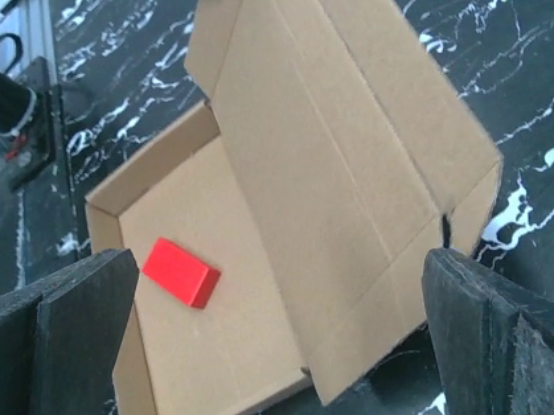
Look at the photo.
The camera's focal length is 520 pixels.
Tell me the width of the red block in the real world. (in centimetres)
3.0 centimeters.
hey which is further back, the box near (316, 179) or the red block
The red block.
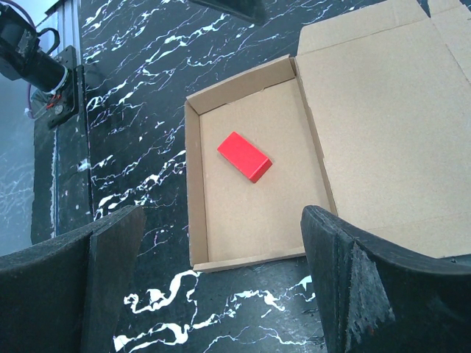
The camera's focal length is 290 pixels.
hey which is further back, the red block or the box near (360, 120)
The red block.
